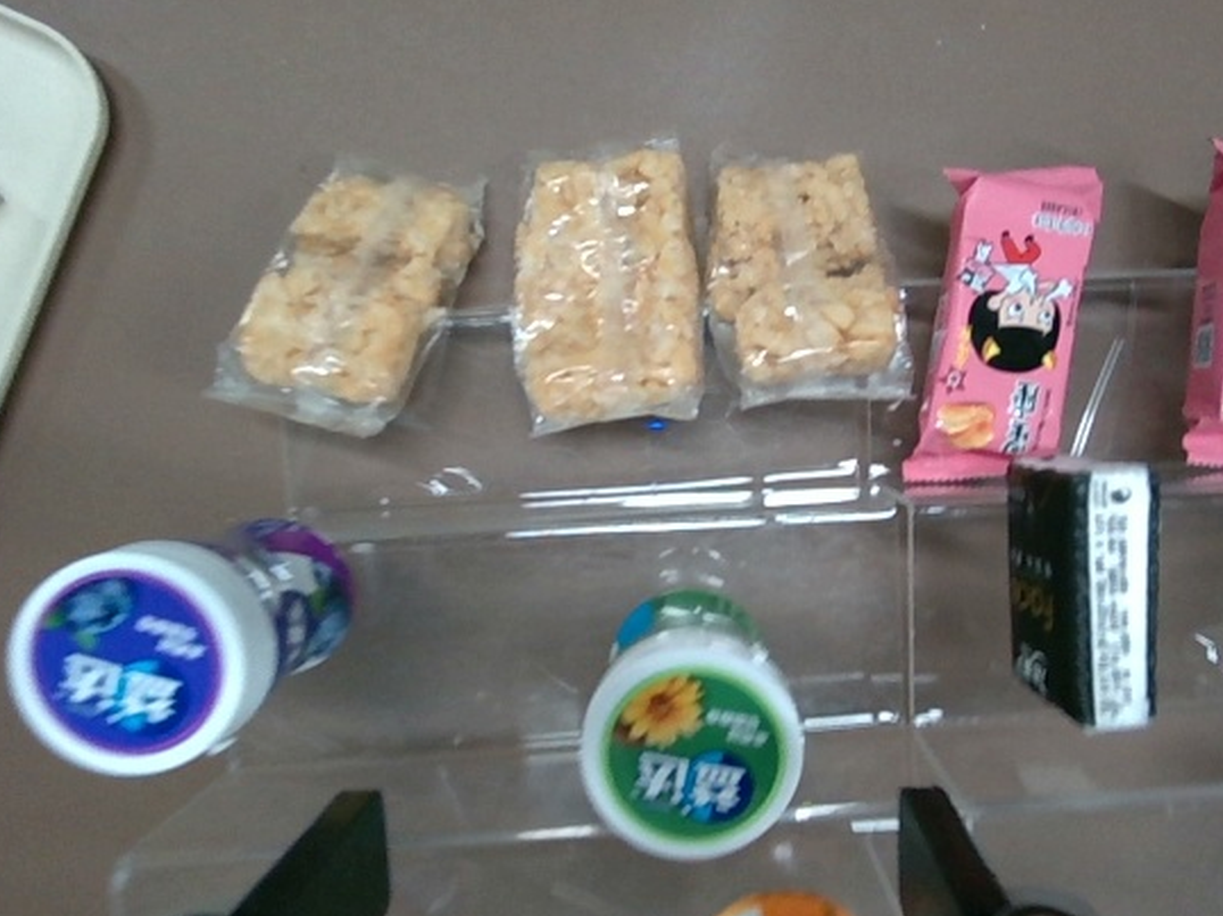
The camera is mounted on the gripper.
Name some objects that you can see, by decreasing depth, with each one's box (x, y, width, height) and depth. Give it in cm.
wrapped crispy rice bar: [514, 143, 188, 291], 33.1 cm
wrapped crispy rice bar: [707, 155, 205, 252], 32.7 cm
wrapped crispy rice bar: [211, 168, 271, 268], 31.7 cm
pink snack packet: [902, 166, 201, 318], 31.2 cm
black small box: [1007, 457, 152, 273], 24.3 cm

